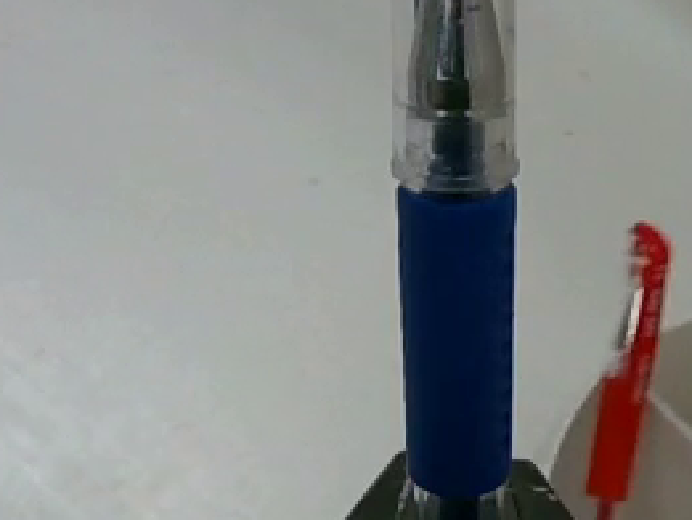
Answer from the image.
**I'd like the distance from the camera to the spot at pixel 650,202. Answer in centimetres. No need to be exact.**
40

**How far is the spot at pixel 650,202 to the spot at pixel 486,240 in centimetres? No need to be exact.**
32

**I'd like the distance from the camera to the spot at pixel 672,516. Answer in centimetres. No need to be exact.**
24

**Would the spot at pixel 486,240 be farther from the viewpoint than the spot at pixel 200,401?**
Nope

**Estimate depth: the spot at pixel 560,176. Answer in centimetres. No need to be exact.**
40

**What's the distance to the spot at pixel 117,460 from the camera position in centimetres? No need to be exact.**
31

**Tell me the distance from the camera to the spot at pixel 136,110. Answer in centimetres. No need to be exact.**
39

